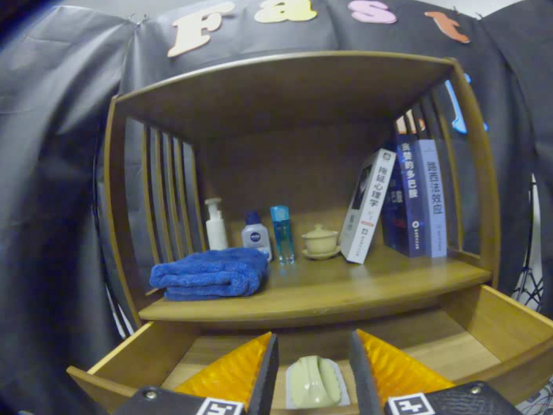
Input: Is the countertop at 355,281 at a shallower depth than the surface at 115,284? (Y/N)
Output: Y
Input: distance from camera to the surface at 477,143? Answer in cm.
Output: about 28.3 cm
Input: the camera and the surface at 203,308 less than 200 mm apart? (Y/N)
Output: N
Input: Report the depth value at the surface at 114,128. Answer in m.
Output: about 0.328 m
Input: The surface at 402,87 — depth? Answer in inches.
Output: about 15.5 in
